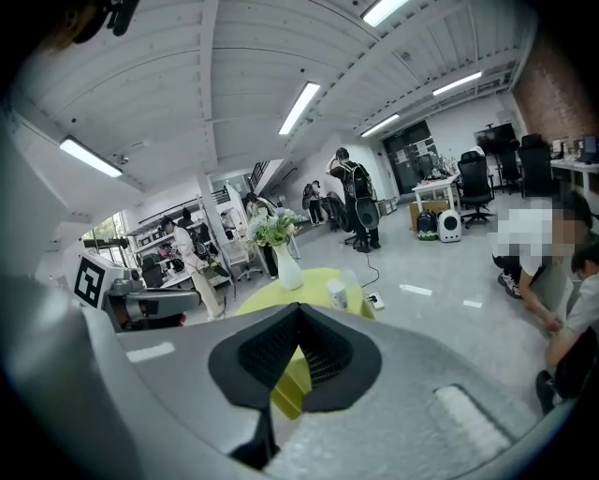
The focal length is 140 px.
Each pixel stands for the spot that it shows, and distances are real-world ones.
How far do you reckon the spot at (278,128) is from the spot at (227,157)?
1.44 m
Depth-wise, how much farther is the spot at (227,157) than the spot at (325,283)?
Around 2.53 m deeper.
Work out how far the spot at (169,256) is from the camera's viewpoint.
It's about 2.18 m away.
Is the spot at (396,297) or the spot at (278,128) the nearer one?
Going with the spot at (396,297).
How far from the spot at (325,283) is the spot at (396,297)?
0.97 m or so.
I'd like the distance from the camera to the spot at (253,271).
Roughly 3.08 m.
distance camera the spot at (262,154)
3.44 m from the camera.
